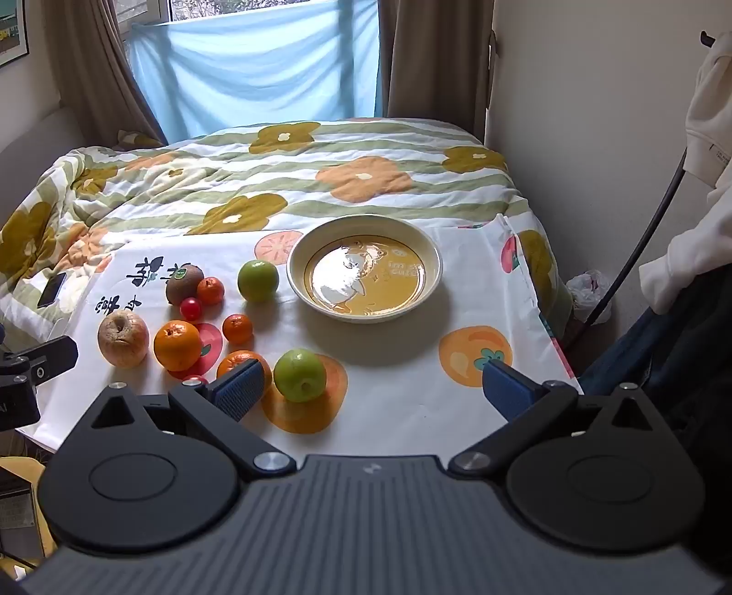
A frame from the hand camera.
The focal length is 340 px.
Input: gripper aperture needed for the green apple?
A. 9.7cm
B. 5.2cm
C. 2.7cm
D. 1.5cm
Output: B. 5.2cm
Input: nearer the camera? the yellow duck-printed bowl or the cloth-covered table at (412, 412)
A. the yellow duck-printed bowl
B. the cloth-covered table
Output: B. the cloth-covered table
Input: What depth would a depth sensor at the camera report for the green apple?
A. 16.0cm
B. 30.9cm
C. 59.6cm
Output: B. 30.9cm
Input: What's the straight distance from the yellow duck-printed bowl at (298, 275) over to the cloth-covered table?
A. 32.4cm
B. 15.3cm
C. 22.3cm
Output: C. 22.3cm
